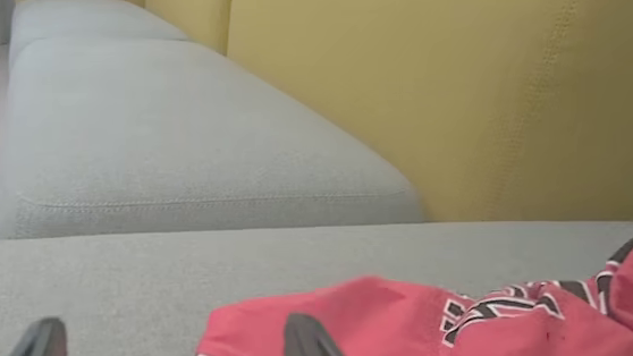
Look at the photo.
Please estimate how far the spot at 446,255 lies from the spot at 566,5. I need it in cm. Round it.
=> 37
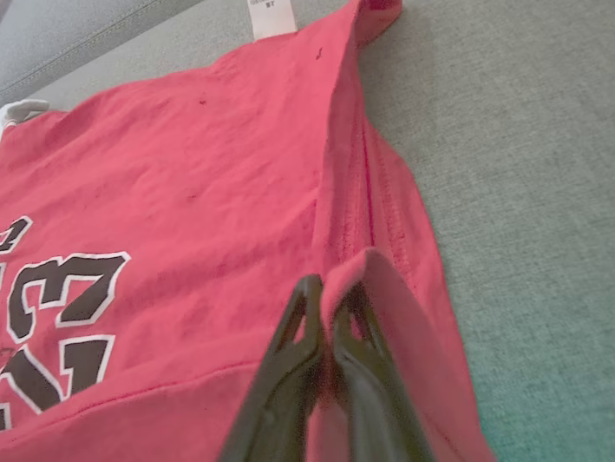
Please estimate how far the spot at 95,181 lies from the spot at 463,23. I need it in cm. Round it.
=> 21
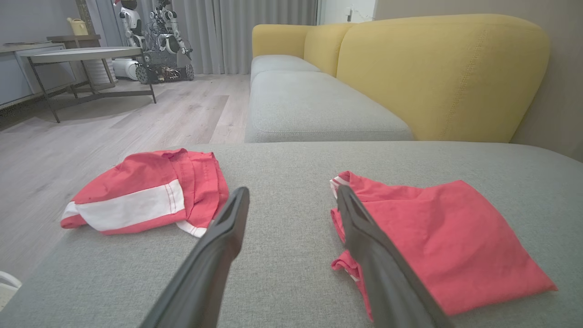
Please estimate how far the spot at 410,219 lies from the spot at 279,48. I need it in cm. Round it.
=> 287
